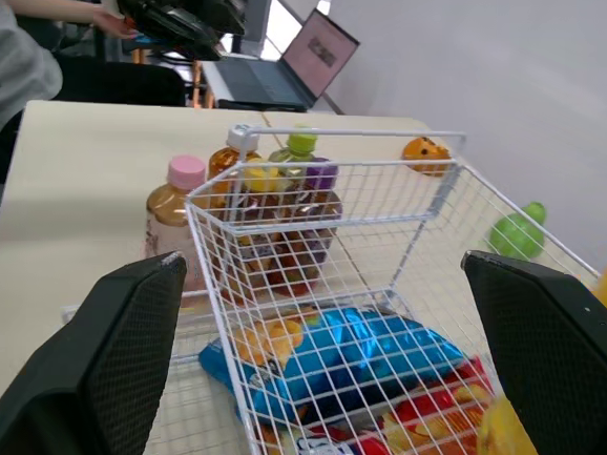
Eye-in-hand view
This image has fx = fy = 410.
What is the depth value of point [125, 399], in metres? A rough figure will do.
Approx. 0.07m
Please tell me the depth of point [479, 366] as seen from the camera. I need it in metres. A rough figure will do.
Approx. 0.36m
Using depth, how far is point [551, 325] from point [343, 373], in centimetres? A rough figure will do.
Approx. 26cm
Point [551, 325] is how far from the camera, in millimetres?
Approx. 70mm
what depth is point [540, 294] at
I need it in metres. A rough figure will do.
Approx. 0.07m
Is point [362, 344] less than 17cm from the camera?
No
